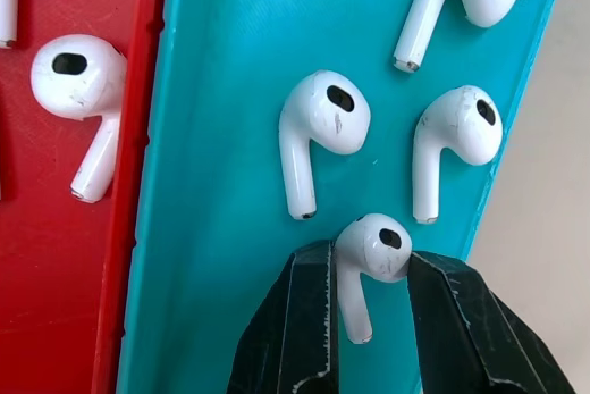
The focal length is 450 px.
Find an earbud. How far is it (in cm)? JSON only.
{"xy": [327, 112], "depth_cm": 8.3}
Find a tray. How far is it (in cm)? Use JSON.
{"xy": [249, 27], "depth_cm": 8.4}
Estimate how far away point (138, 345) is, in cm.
7.5
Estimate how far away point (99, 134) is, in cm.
8.2
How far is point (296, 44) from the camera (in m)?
0.087
